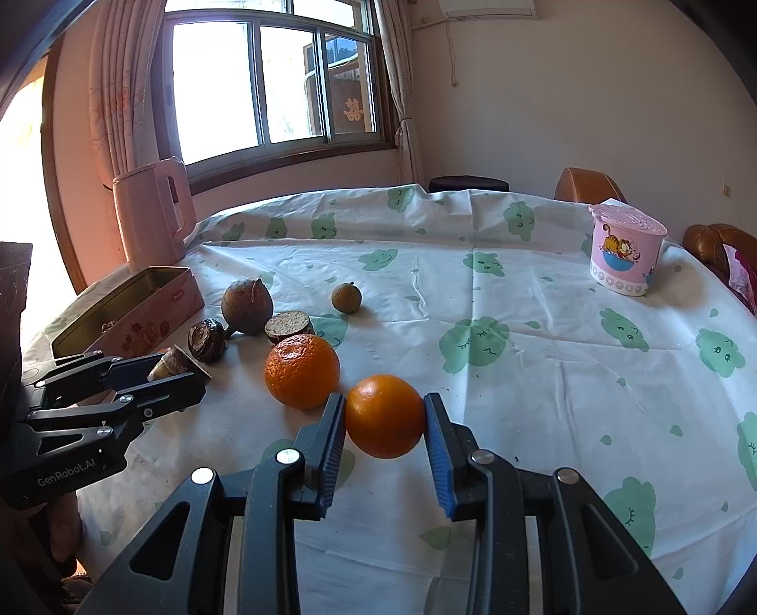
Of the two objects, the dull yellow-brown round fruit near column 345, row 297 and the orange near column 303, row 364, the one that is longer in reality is the orange.
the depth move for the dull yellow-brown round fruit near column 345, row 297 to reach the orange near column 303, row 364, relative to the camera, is closer
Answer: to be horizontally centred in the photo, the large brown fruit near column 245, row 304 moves right.
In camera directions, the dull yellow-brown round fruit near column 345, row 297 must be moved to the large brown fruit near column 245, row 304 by 7.8 centimetres left, 0.7 centimetres down and 2.9 centimetres back.
